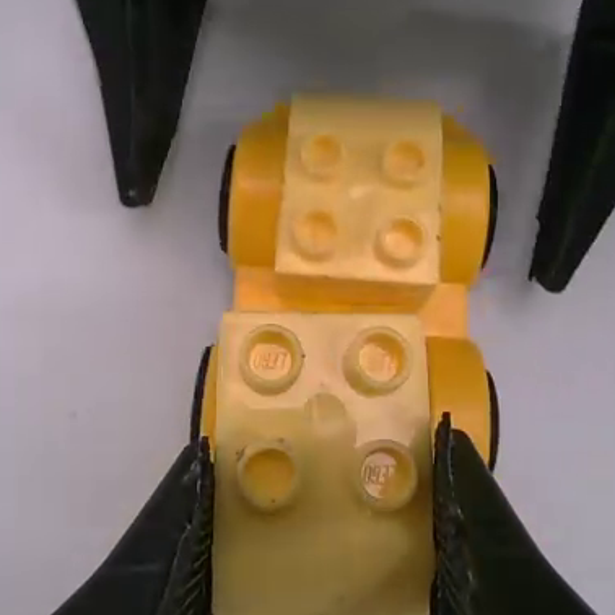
[INFO] camera range to the light yellow studded block at (360, 218): 12.5 cm
[INFO] the light yellow studded block at (360, 218) width estimate: 3.1 cm
